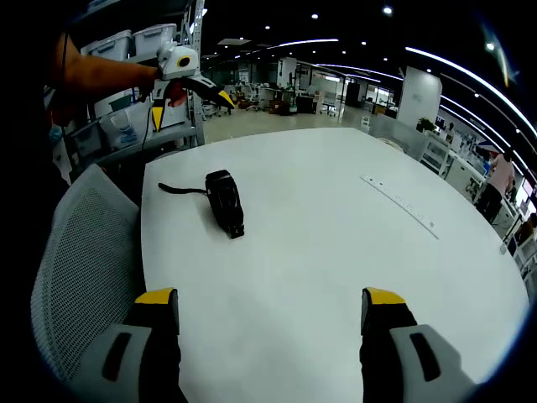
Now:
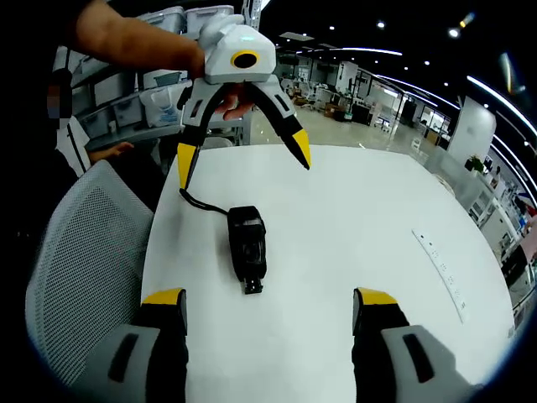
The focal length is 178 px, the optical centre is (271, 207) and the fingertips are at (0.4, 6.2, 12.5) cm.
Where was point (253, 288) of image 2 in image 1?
[236, 232]
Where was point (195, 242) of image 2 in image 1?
[181, 216]
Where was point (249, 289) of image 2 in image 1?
[233, 234]
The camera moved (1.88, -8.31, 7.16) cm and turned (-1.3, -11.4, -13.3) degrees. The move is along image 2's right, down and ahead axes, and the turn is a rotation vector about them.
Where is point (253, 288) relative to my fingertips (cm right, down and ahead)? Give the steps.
Same point in image 1: (236, 232)
Lens distortion: too large to triangulate
Depth ≈ 22.2 cm
Right of the camera ≈ -2.4 cm
Down from the camera ≈ 10.9 cm
Offset = (right, down, depth) - fingertips = (-2.4, 10.9, 22.2) - (0.4, 6.2, 12.5) = (-2.8, 4.7, 9.7) cm
Would closing now pinch that exact spot? no
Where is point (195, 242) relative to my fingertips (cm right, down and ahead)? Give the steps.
Same point in image 1: (181, 216)
Lens distortion: too large to triangulate
Depth ≈ 27.8 cm
Right of the camera ≈ -12.7 cm
Down from the camera ≈ 5.8 cm
Offset = (right, down, depth) - fingertips = (-12.7, 5.8, 27.8) - (0.4, 6.2, 12.5) = (-13.1, -0.4, 15.3) cm
Would closing now pinch that exact spot? no
